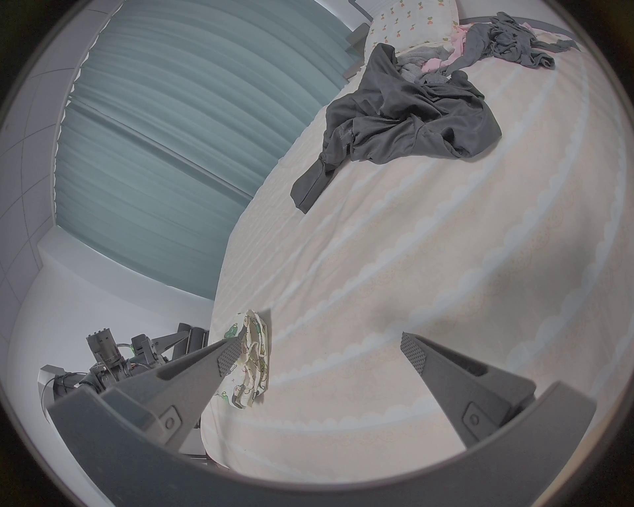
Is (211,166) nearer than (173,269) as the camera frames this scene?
Yes

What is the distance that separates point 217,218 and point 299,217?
1487 mm

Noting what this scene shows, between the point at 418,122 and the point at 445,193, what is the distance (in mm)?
113

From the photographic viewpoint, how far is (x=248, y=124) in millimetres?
1076

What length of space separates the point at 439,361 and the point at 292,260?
330mm

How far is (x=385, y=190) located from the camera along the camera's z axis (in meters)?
0.234

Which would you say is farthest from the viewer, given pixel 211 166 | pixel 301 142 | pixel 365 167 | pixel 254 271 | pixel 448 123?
pixel 211 166

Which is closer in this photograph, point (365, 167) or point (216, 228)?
point (365, 167)

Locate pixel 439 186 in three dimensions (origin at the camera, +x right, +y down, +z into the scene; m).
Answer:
(0.149, -0.082, 0.171)

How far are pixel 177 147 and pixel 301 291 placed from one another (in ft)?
5.306

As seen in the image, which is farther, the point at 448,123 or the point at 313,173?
the point at 313,173

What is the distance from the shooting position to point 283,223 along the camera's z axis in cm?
50.5

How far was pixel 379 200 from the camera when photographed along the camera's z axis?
236mm

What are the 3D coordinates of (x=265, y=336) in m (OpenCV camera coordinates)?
(-0.101, 0.164, 0.310)

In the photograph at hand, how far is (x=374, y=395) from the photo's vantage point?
0.131 meters

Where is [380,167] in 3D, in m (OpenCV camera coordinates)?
(0.109, -0.148, 0.263)

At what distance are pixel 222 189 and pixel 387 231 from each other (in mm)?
1597

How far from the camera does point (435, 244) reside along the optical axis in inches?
6.14

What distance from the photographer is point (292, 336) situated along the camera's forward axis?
0.259 meters

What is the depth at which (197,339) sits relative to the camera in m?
1.696

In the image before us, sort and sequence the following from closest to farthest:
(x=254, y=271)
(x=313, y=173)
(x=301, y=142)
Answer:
(x=313, y=173) → (x=254, y=271) → (x=301, y=142)

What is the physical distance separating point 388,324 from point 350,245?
12.5cm

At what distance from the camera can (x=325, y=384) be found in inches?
6.90
